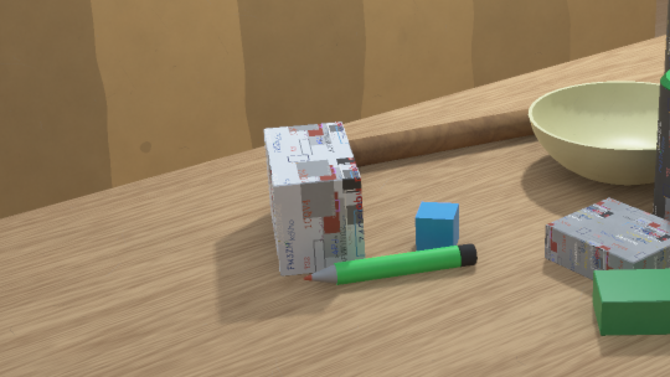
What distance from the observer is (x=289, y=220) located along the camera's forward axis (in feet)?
2.906

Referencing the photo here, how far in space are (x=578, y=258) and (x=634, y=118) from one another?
0.269 m

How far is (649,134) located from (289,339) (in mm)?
436

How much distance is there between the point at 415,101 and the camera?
5.168 feet

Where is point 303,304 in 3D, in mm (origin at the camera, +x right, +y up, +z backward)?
(-22, -82, -863)

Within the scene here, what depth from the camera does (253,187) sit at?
3.468 ft

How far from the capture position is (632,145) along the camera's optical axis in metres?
1.082

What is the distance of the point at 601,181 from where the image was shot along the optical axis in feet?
3.311

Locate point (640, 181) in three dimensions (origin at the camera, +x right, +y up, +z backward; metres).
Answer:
(0.251, 0.006, -0.990)

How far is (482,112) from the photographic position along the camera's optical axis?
119.5 centimetres

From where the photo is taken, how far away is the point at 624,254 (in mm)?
841

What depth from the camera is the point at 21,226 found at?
1.013 meters

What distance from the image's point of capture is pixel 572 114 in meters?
1.095

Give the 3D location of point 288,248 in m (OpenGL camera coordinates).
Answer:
(-0.034, -0.044, -0.895)

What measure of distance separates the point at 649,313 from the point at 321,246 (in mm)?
244
